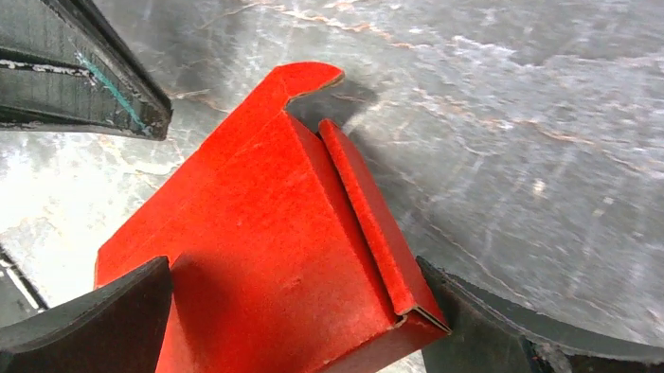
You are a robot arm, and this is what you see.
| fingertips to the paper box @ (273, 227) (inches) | 1 |
